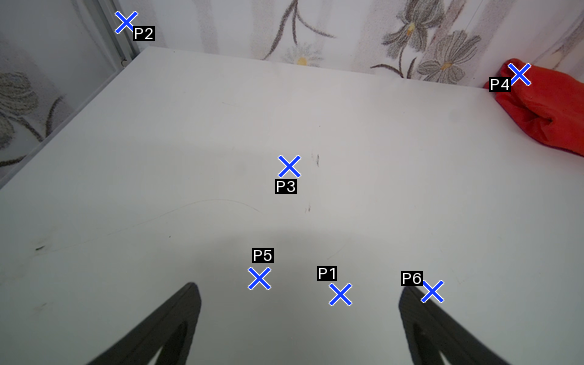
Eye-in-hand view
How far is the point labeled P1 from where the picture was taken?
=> 0.165 m.
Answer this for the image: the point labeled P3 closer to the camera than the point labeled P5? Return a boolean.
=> False
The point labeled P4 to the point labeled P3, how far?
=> They're about 0.461 m apart.
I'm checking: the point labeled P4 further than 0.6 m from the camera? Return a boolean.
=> False
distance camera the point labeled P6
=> Estimated at 0.173 m.
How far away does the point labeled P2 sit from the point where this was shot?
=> It's roughly 0.350 m from the lens.
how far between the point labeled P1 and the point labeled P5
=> Somewhere around 0.066 m.
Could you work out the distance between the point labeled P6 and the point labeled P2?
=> Straight line: 0.561 m.
